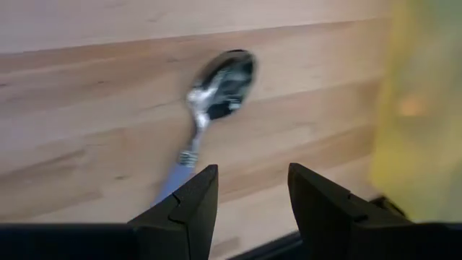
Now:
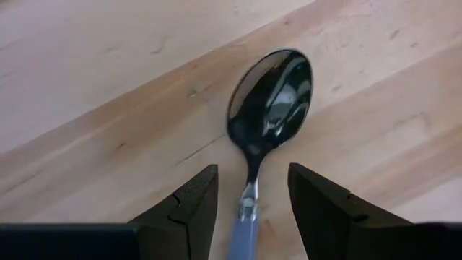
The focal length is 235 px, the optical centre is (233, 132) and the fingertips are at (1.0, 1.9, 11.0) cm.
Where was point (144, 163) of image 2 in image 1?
[113, 103]
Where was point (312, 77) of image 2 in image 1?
[254, 75]
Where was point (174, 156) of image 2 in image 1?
[140, 104]
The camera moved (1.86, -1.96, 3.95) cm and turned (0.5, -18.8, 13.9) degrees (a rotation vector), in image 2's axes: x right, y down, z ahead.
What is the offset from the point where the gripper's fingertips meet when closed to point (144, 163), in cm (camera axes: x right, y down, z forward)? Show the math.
Same point in image 1: (113, 103)
Lens distortion: small
With the camera's turn undone = (113, 103) rotated by (-0.5, 18.8, -13.9) degrees = (196, 126)
Parallax in x = 196 - 144 = 52 px
Pixels from centre = 196 - 233 = -37 px
Depth = (focal length * move right - pixels from centre * move ahead) / parallax = (235 * 1.86 - (-37) * 3.95) / 52 = (437.1 - (-146.15)) / 52 = 583.25 / 52 = 11.2 cm
Right of the camera = (x - centre x) * depth / focal length = (144 - 233) * 11.2 / 235 = -4.2 cm
Down from the camera = (y - centre y) * depth / focal length = (163 - 132) * 11.2 / 235 = 1.5 cm
From the fingertips = (right, down, depth) - fingertips = (-4.2, 1.5, 11.2) - (1.0, 1.9, 11.0) = (-5.2, -0.4, 0.2) cm
Is that point where the fingertips would close? no
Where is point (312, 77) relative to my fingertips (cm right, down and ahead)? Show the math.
Same point in image 1: (254, 75)
Lens distortion: small
With the camera's turn undone = (254, 75) rotated by (-0.5, 18.8, -13.9) degrees = (320, 59)
Parallax in y = 59 - 77 = -18 px
Pixels from centre = 59 - 132 = -73 px
Depth = (focal length * move down - pixels from centre * move ahead) / parallax = (235 * (-1.96) - (-73) * 3.95) / (-18) = (-460.6 - (-288.35)) / (-18) = -172.25 / (-18) = 9.6 cm
Right of the camera = (x - centre x) * depth / focal length = (312 - 233) * 9.6 / 235 = 3.2 cm
Down from the camera = (y - centre y) * depth / focal length = (77 - 132) * 9.6 / 235 = -2.2 cm
From the fingertips = (right, down, depth) - fingertips = (3.2, -2.2, 9.6) - (1.0, 1.9, 11.0) = (2.2, -4.1, -1.4) cm
Is that point where the fingertips would close? no
